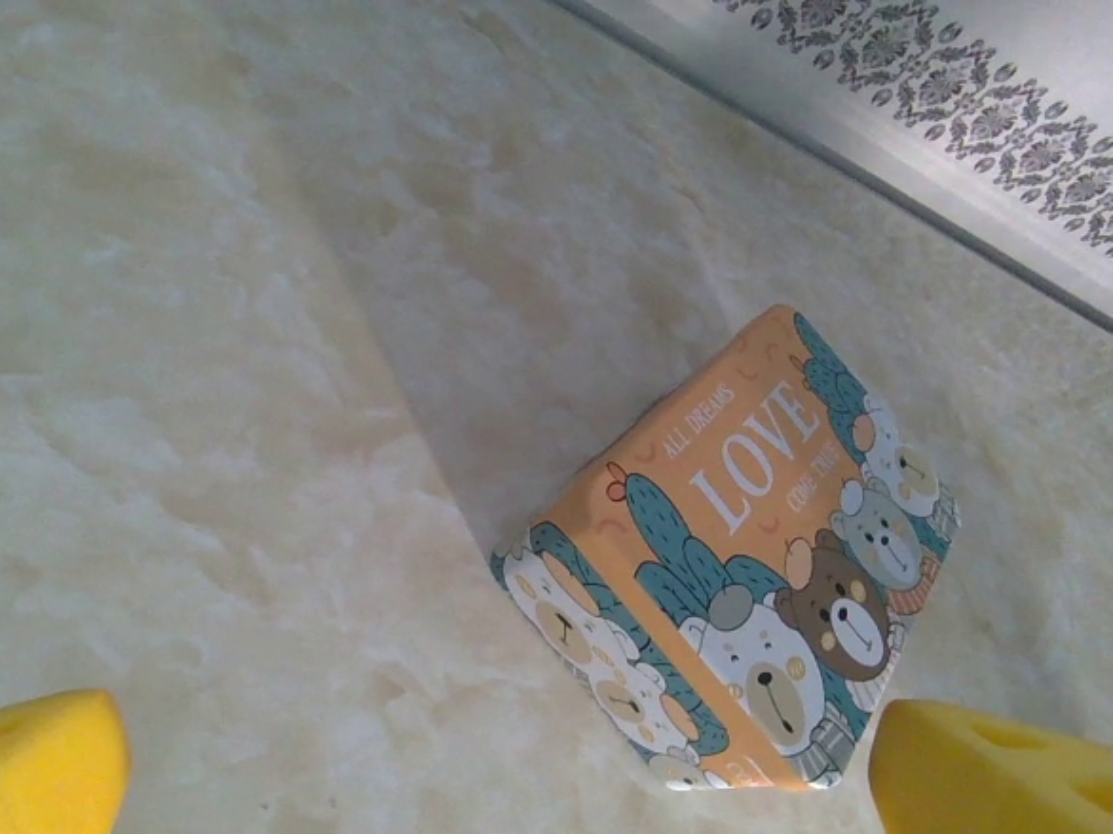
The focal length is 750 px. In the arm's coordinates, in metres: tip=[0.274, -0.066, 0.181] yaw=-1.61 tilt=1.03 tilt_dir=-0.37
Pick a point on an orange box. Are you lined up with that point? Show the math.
Orange box: pixel (734, 551)
Spot straight below the gripper: (235, 804)
Offset right in the image ≈ 0.141 m
Offset up in the image ≈ 0.081 m
Image right, in the arm's axes = (cos(yaw), sin(yaw)) = (cos(-1.61), sin(-1.61)) = (-0.039, -0.999)
Image up, in the arm's axes = (-sin(yaw), cos(yaw)) = (0.999, -0.039)
Move = offset right × image right + offset up × image up = 0.141 × (-0.039, -0.999) + 0.081 × (0.999, -0.039) = (0.075, -0.144) m
New position = tip + move = (0.274, -0.066) + (0.075, -0.144) = (0.349, -0.210) m
Distance to move = √(0.075² + (-0.144)²) = 0.162 m
Lined up (within 0.02 m)? 0.162 ≥ 0.02, so no
